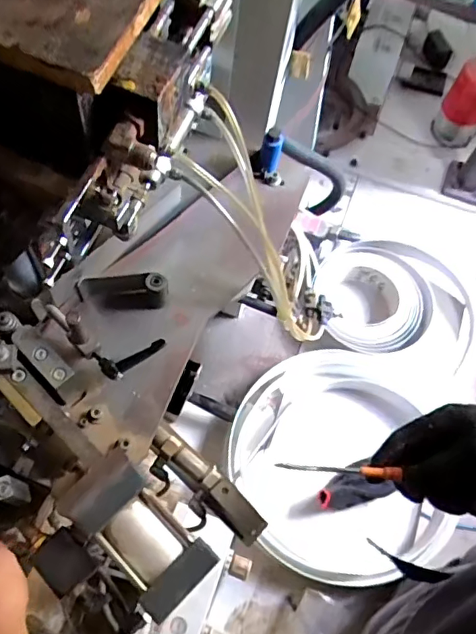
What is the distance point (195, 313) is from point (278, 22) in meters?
0.337

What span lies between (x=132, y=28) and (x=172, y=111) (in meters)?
0.074

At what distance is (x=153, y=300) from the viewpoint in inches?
24.23

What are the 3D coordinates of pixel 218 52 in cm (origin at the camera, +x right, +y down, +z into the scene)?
(-2.8, -35.5, 73.0)

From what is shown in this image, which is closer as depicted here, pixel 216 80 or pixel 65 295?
pixel 65 295

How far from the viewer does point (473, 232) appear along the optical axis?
1.573m

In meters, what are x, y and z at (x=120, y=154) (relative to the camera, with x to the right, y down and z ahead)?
(-0.091, -0.125, 0.408)

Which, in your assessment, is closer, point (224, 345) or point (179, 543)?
point (179, 543)

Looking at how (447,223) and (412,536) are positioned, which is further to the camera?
(447,223)

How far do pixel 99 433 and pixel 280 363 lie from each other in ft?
1.402

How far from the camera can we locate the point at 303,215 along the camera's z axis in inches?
38.03

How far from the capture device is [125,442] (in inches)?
21.25

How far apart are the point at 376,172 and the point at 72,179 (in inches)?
29.79

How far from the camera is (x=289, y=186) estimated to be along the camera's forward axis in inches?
28.03

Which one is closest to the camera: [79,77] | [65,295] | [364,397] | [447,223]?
[79,77]

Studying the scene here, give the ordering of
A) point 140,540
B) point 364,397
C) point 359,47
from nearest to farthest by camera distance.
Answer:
point 140,540 < point 364,397 < point 359,47

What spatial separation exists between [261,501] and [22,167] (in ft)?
2.028

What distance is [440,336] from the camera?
0.994 metres

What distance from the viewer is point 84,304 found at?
611 millimetres

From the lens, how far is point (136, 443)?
1.795 feet

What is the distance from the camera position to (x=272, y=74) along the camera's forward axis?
2.236ft

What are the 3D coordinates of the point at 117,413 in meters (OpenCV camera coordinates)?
(-0.132, 0.106, 0.558)

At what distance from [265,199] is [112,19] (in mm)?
358
